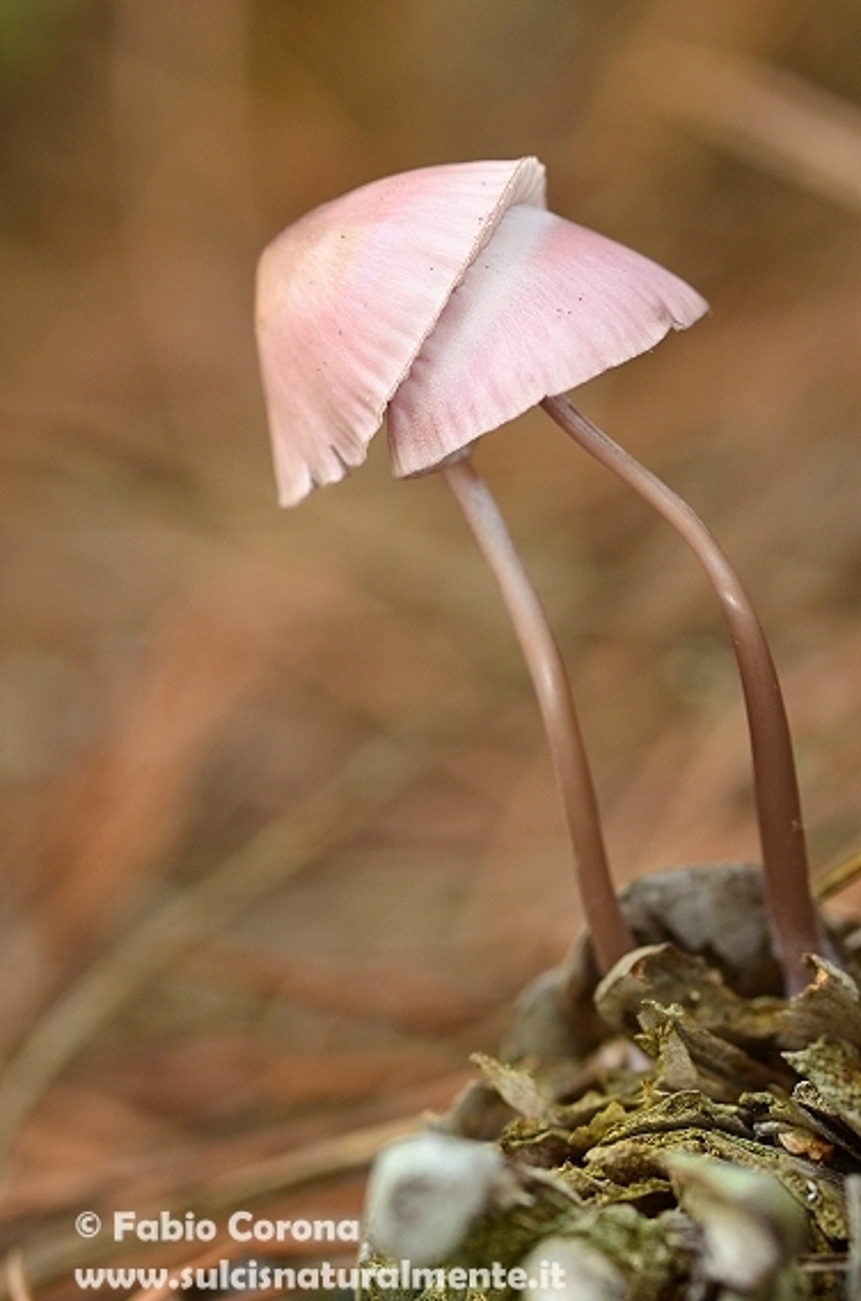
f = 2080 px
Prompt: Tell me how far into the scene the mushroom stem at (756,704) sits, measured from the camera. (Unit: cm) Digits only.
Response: 11.5

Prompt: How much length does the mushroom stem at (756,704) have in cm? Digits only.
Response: 3.4

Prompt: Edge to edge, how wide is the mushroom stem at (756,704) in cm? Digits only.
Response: 0.2

